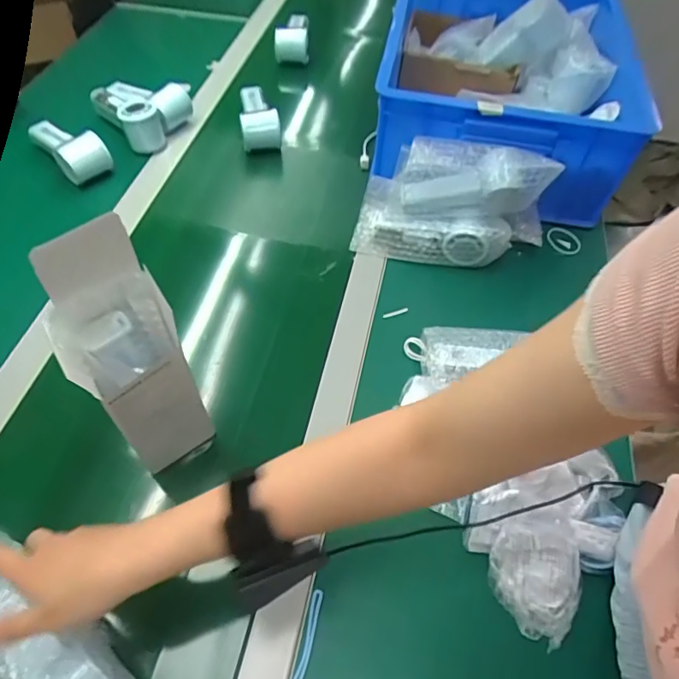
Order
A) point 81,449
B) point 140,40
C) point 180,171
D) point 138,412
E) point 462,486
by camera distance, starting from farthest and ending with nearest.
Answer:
point 140,40 > point 180,171 > point 81,449 > point 138,412 > point 462,486

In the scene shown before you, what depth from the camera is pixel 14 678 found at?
1.172 feet

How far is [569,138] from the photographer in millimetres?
628

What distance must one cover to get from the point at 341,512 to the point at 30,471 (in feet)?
1.520

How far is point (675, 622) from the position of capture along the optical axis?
0.995 feet

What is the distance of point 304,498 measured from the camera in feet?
1.097

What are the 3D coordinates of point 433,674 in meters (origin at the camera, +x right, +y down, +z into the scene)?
(0.082, 0.290, 0.441)

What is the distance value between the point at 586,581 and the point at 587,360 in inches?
13.12

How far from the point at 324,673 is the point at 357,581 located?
78mm

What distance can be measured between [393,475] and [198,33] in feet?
3.502

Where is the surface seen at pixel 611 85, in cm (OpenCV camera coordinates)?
(41.1, -38.4, 77.1)

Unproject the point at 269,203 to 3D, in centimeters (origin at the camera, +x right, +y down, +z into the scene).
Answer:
(-11.3, -21.9, 82.3)

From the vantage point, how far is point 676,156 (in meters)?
2.143

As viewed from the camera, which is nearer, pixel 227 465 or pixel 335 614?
pixel 335 614

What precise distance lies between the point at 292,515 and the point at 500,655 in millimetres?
251

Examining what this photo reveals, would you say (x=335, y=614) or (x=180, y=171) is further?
(x=180, y=171)

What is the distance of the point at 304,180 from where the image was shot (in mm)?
801

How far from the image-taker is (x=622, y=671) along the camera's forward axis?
0.387 meters

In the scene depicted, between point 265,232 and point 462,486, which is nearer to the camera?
point 462,486

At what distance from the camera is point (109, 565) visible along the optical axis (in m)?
0.326

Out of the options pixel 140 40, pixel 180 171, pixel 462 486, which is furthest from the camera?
pixel 140 40

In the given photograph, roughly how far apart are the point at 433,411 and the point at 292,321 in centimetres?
45.7

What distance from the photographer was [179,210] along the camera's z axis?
0.807 metres
